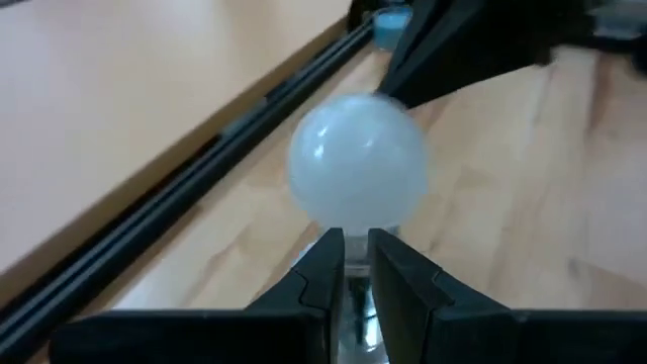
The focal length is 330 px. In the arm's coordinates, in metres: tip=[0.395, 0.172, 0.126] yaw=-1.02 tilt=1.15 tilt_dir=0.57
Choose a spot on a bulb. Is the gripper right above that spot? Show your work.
Bulb: at (358, 157)
Spot straight below the gripper: below the picture
Gap right in the picture ≈ 0.002 m
Gap up in the picture ≈ 0.026 m
Picture right, in the arm's axes = (cos(yaw), sin(yaw)) = (cos(-1.02), sin(-1.02)) = (0.523, -0.852)
Picture up, in the arm's axes = (-sin(yaw), cos(yaw)) = (0.852, 0.523)
Move = gap right * picture right + gap up * picture up = 0.002 * (0.523, -0.852) + 0.026 * (0.852, 0.523) = (0.023, 0.012) m
New position = tip + move = (0.395, 0.172) + (0.023, 0.012) = (0.418, 0.184) m
Distance to move = sqrt(0.023^2 + 0.012^2) = 0.026 m
Lined up (within 0.02 m)? 0.026 >= 0.02, so no
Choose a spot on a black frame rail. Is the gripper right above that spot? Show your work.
Black frame rail: at (64, 291)
Spot straight below the gripper: below the picture
Gap right in the picture ≈ -0.199 m
Gap up in the picture ≈ 0.045 m
Picture right, in the arm's axes = (cos(yaw), sin(yaw)) = (cos(-1.02), sin(-1.02)) = (0.523, -0.852)
Picture up, in the arm's axes = (-sin(yaw), cos(yaw)) = (0.852, 0.523)
Move = gap right * picture right + gap up * picture up = -0.199 * (0.523, -0.852) + 0.045 * (0.852, 0.523) = (-0.066, 0.193) m
New position = tip + move = (0.395, 0.172) + (-0.066, 0.193) = (0.329, 0.365) m
Distance to move = sqrt((-0.066)^2 + 0.193^2) = 0.204 m
Lined up (within 0.02 m)? 0.204 >= 0.02, so no
